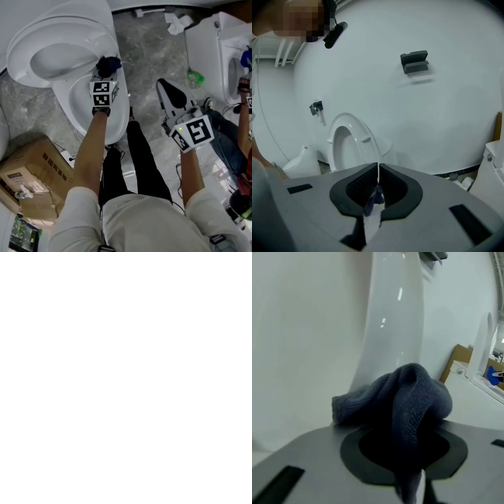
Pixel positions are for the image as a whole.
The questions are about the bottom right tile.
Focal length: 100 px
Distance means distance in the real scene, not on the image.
Tell me how far it is between the spot at pixel (386, 276) and the spot at pixel (491, 387). Straight line: 101.4 centimeters.
Where along the depth axis is the spot at pixel (432, 289), counting from the camera? It's 38.1 centimeters away.
Is it the case that the spot at pixel (491, 387) is closer to the camera than the spot at pixel (420, 413)? no
